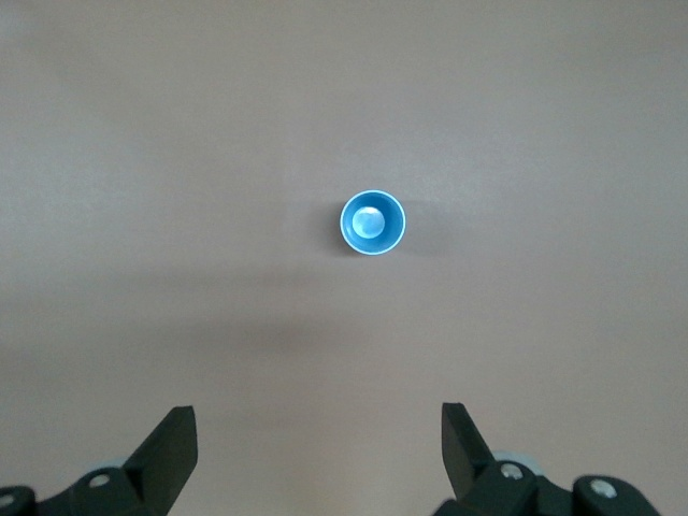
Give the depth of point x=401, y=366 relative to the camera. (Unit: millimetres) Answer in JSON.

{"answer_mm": 631}

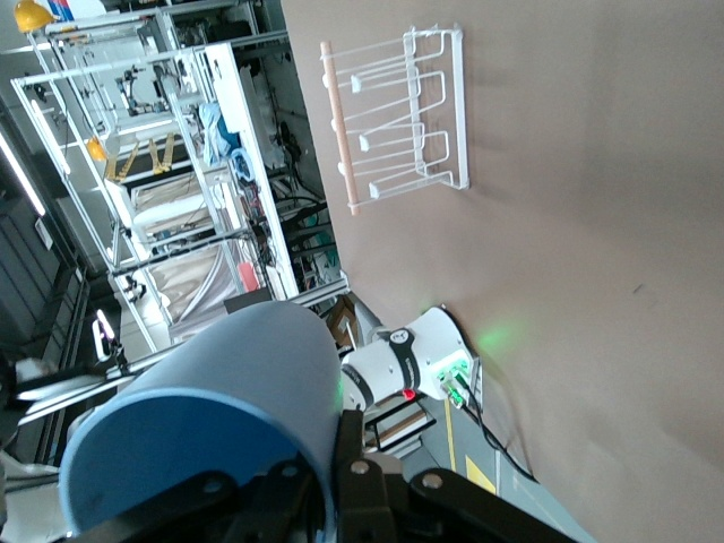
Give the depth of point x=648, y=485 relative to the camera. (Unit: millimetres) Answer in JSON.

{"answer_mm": 578}

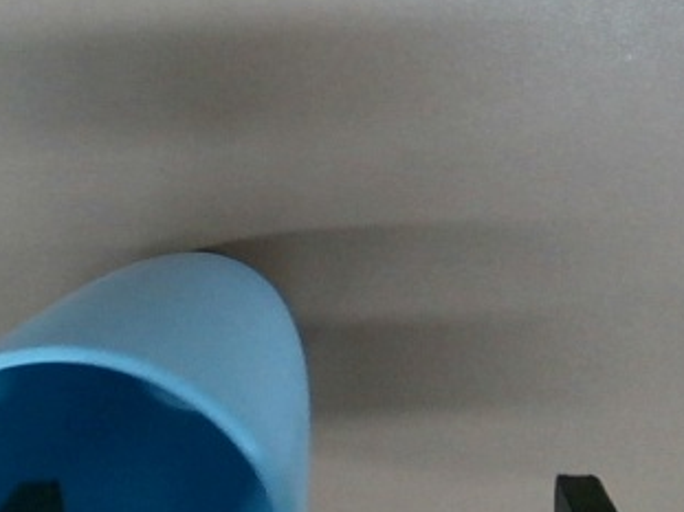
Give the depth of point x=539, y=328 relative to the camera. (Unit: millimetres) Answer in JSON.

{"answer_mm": 253}

